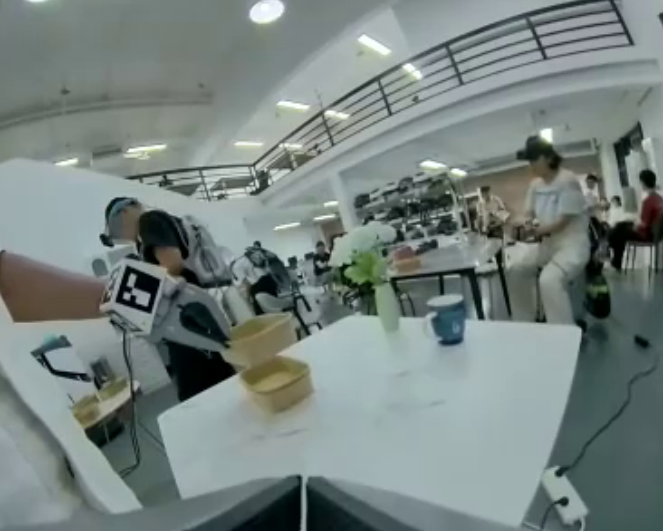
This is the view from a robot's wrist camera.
Along the camera's viewing axis, the surface at (415, 267) is 1.91 metres out.
The distance between the lens and the surface at (392, 113) is 4.24 metres.
The estimated depth of the surface at (442, 102) from the camera is 3.63 metres.
The depth gap between the surface at (499, 350) and the farther surface at (399, 135) is 3.71 metres.
Depth comparison of the surface at (160, 450) and the surface at (374, 356): the farther is the surface at (160, 450).
Taking depth into account, the surface at (374, 356) and the surface at (415, 267) are 1.43 metres apart.
